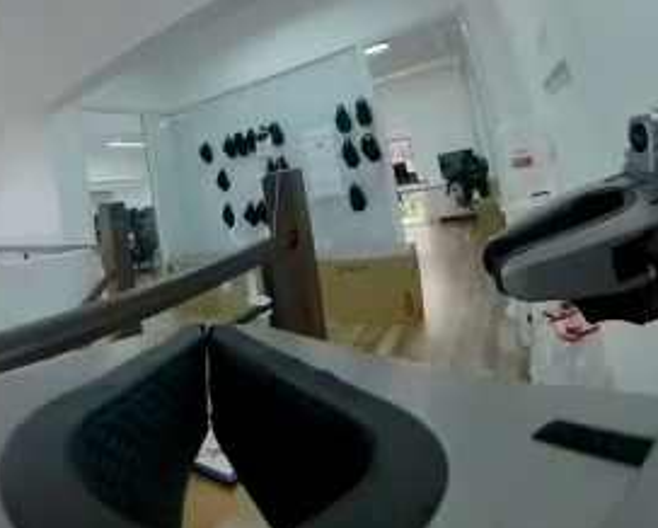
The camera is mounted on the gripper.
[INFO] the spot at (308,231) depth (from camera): 5.3 ft
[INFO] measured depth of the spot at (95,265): 6.9 ft
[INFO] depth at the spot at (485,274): 12.4 ft
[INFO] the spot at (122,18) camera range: 5.0 ft
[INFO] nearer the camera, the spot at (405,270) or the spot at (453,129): the spot at (405,270)
